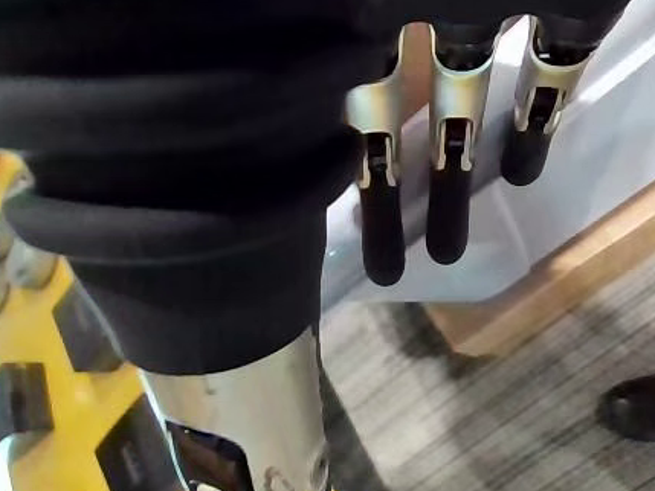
What depth would a depth sensor at the camera report for point (x=474, y=327)?
[a] 423 mm
[b] 223 mm

a

Report the depth value at point (x=622, y=317).
[a] 964 mm
[b] 512 mm

b

At what distance from the camera does point (x=295, y=154) appear?
[a] 51 mm
[b] 72 mm
[c] 37 mm
[d] 26 mm

b

Which sits in front relative to the camera, point (x=66, y=325) or point (x=457, y=232)?
[a] point (x=457, y=232)
[b] point (x=66, y=325)

a

How much further away from here is point (x=596, y=266) than point (x=271, y=417)?
[a] 999 mm
[b] 472 mm
[c] 687 mm
[d] 325 mm

d

Please determine how far apart point (x=622, y=317) and point (x=596, y=266) are.
[a] 245 mm
[b] 137 mm

b

